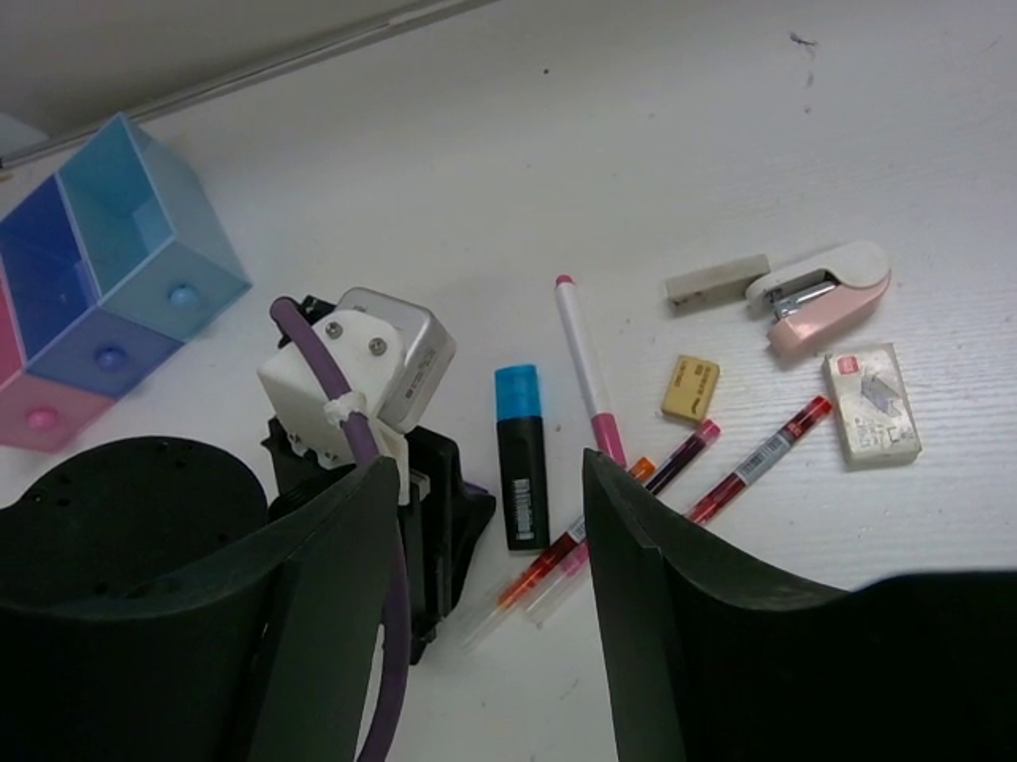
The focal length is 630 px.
To photograph it on a seamless paper sweep, which of the yellow eraser at (x=693, y=380) or the pink stapler at (x=828, y=292) would need the shorter sheet? -> The yellow eraser.
Which way should the wrist camera pan, right or left, to bring the yellow eraser at (x=693, y=380) to the middle of the image? -> Right.
